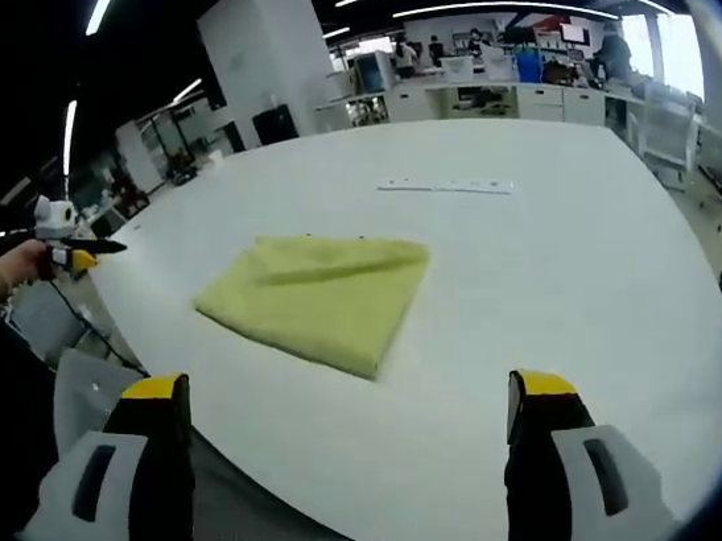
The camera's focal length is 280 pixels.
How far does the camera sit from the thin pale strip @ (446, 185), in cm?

Its depth is about 55.1 cm.

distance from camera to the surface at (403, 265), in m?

The depth is 0.393 m.

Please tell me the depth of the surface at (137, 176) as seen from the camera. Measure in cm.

Depth: 418.5 cm.

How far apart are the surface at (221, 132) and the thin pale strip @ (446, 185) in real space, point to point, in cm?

roughly 388.5 cm

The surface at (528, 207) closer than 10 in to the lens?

no

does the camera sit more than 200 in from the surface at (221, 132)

no

